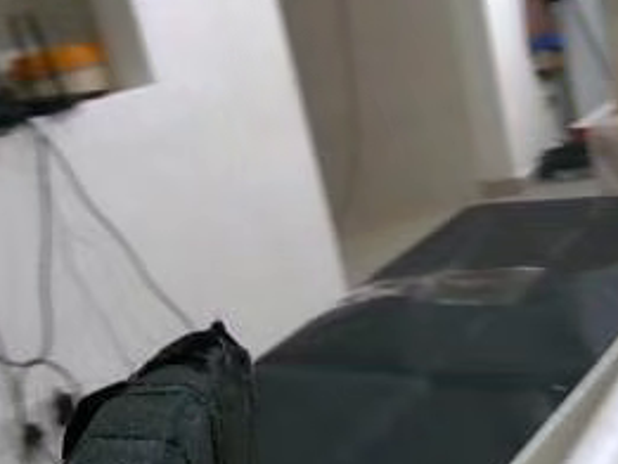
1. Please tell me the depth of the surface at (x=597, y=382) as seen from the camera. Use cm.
41.9 cm
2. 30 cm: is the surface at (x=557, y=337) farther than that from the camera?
Yes
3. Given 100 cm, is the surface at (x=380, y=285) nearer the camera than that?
Yes
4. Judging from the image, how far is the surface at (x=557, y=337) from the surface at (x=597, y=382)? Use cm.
14.6 cm
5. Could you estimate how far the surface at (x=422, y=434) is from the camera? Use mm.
490 mm
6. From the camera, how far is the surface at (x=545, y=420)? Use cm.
46.6 cm
